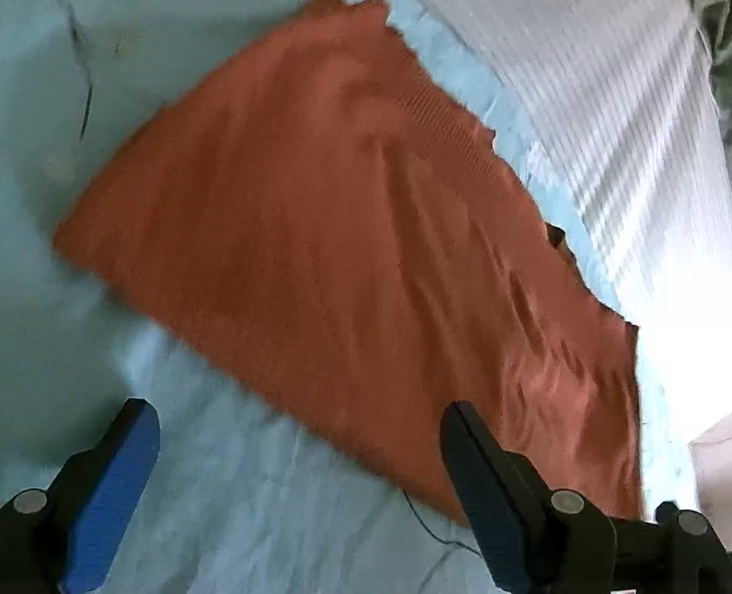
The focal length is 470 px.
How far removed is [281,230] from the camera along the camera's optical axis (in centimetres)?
17.1

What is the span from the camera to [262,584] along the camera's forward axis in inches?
4.54

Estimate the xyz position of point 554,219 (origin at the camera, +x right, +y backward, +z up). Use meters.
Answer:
(0.209, -0.487, 0.082)

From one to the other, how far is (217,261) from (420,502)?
124 millimetres

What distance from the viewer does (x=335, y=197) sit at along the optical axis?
20.5 centimetres

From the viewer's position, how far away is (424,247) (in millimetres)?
248

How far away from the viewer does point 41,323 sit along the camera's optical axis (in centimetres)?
8.9

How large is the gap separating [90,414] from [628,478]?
0.441 meters

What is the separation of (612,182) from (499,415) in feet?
1.367

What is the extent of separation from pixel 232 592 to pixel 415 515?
88mm

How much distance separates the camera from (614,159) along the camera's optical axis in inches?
19.94

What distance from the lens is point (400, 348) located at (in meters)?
0.201

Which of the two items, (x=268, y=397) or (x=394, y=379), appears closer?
(x=268, y=397)

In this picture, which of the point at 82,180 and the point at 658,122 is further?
the point at 658,122

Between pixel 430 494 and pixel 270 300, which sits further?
pixel 430 494

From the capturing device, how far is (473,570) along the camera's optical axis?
19.3 centimetres

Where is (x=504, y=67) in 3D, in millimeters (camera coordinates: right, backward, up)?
(160, -462, 248)

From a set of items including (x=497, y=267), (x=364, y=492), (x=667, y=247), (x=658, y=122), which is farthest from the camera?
(x=667, y=247)

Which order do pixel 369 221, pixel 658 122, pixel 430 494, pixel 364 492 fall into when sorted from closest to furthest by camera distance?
pixel 364 492 < pixel 430 494 < pixel 369 221 < pixel 658 122

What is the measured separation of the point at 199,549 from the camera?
0.346 ft

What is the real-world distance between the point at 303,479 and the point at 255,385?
0.034m

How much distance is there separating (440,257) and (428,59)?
0.220 m

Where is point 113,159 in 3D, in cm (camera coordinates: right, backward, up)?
(-7.4, -12.2, 4.1)
